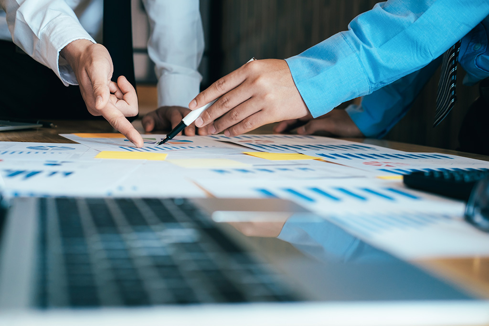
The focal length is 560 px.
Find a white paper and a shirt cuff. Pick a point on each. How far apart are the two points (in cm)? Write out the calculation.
White paper: pixel (299, 144), depth ≈ 72.9 cm
Shirt cuff: pixel (328, 75), depth ≈ 64.1 cm
Difference across the image ≈ 8.0 cm
Depth difference = 72.9 - 64.1 = 8.8 cm
Total distance = √(difference across the image² + depth difference²) = √(8.0² + 8.8²) = 11.9 cm
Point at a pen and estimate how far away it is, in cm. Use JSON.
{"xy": [190, 118], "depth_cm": 67.4}
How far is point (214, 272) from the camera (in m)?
0.34
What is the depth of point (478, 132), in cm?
77.0
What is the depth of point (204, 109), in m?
0.68
